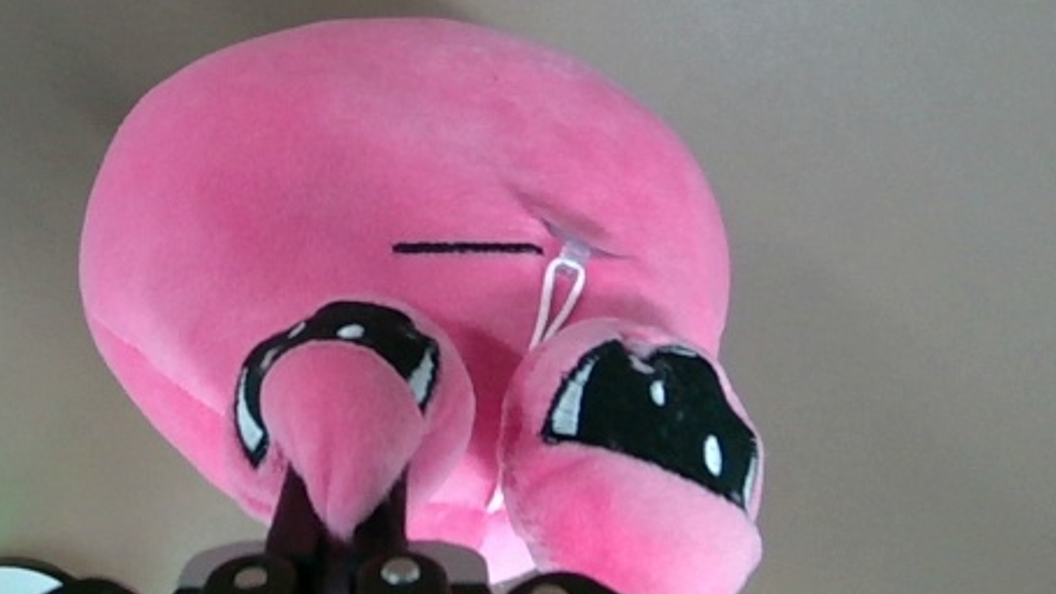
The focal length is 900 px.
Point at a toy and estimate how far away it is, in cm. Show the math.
Location: (388, 251)
Endpoints: (92, 201), (719, 362)
Size in the image = sqrt((719 - 92)^2 + (362 - 201)^2) = 647 px
Real size: about 16.3 cm
Depth = focal length * real size / size in the image = 900 * 16.3 / 647 = 22.7 cm
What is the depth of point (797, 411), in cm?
54.4
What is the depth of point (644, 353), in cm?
18.3
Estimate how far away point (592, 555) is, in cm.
15.7
